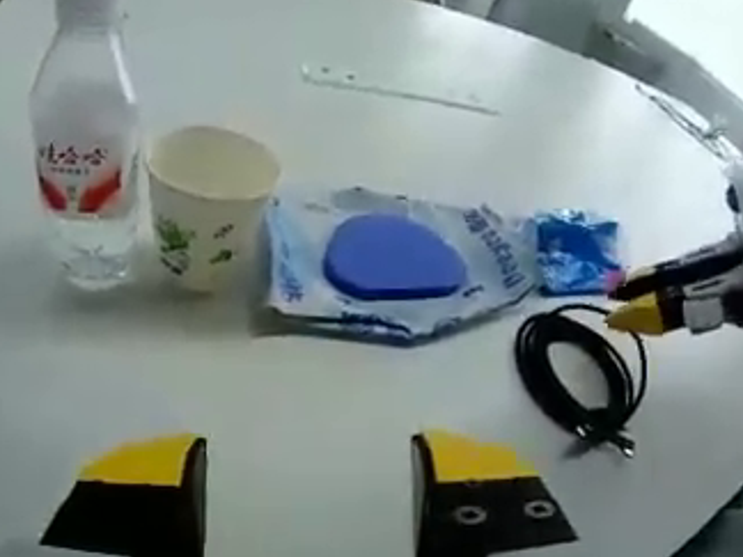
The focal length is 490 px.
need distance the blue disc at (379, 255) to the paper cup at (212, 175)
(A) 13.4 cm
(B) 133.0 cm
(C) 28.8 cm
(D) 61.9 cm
(A)
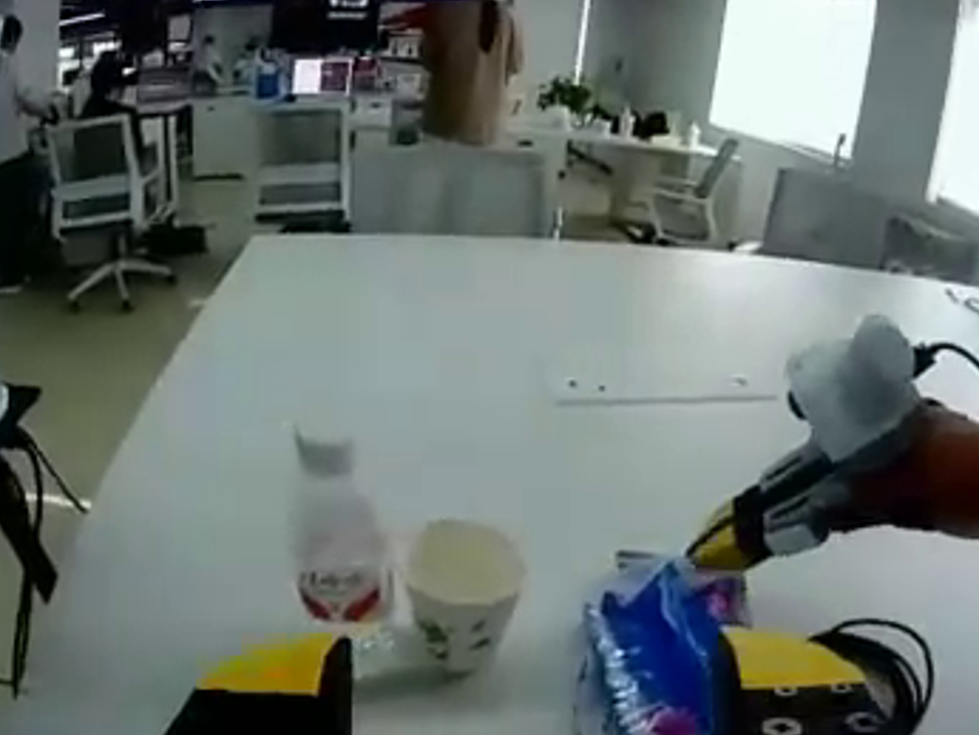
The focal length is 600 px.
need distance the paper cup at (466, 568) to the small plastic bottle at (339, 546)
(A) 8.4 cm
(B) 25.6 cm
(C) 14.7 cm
(A)
